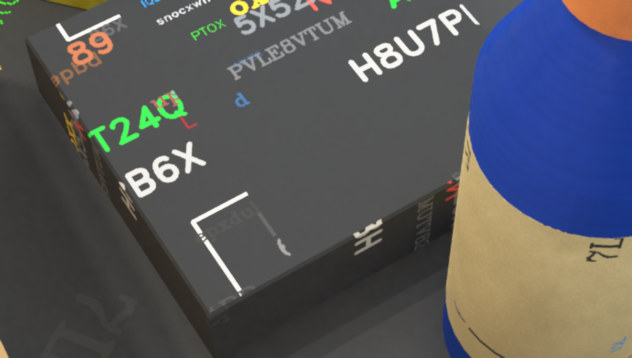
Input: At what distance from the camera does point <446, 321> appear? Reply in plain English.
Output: The image puts point <446, 321> at a depth of 38.4 centimeters.
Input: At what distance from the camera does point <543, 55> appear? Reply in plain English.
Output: The image puts point <543, 55> at a depth of 28.2 centimeters.
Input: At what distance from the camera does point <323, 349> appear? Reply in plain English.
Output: The image puts point <323, 349> at a depth of 38.9 centimeters.
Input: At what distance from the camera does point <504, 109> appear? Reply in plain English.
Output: The image puts point <504, 109> at a depth of 29.3 centimeters.
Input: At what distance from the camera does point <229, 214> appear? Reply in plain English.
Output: The image puts point <229, 214> at a depth of 38.1 centimeters.
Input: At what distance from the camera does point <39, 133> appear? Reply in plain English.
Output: The image puts point <39, 133> at a depth of 42.9 centimeters.
